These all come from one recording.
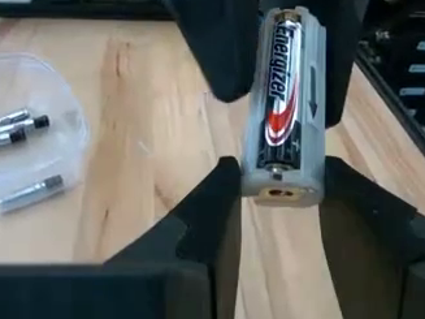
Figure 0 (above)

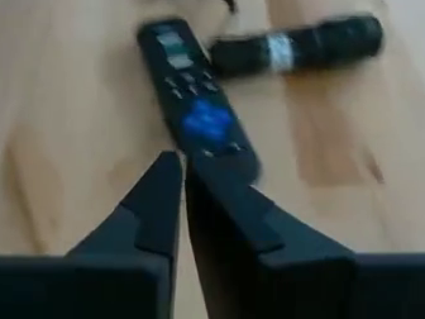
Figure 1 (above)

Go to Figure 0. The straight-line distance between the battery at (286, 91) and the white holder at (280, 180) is 2.4 centimetres.
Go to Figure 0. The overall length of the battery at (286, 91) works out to 5.5 centimetres.
